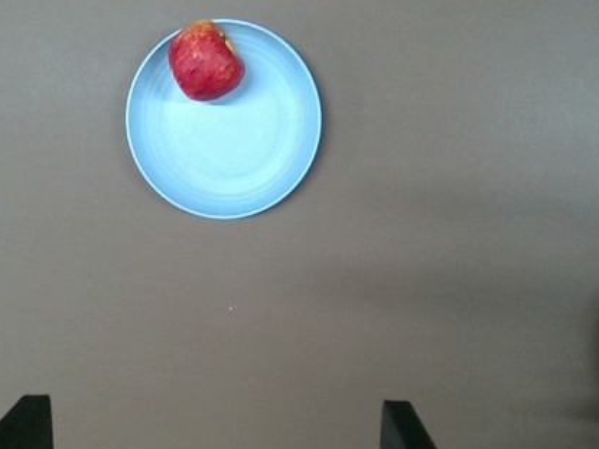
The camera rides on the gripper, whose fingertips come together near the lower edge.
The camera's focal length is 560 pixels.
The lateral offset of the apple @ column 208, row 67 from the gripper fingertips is 1.2 in left.
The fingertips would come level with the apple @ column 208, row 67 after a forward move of 14.2 in.
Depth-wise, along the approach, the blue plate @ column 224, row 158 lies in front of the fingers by 16.9 in.
